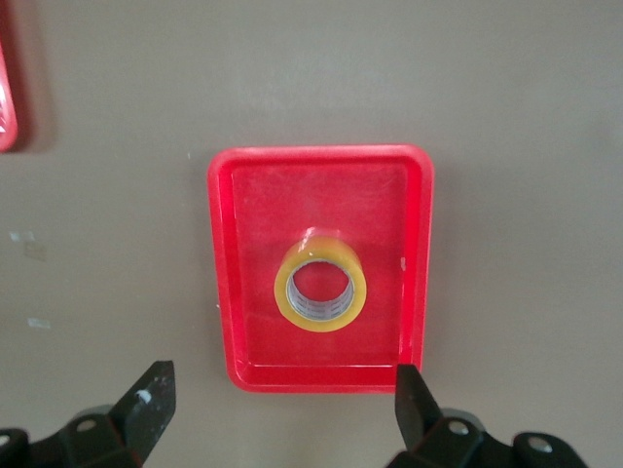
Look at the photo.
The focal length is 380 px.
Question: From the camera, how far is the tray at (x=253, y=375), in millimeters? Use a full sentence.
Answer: From the lens, the tray at (x=253, y=375) is about 534 millimeters away.

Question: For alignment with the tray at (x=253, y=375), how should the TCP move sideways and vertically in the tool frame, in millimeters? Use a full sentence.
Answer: You point straight at the tray at (x=253, y=375) after moving 72 millimeters left and 181 millimeters down.

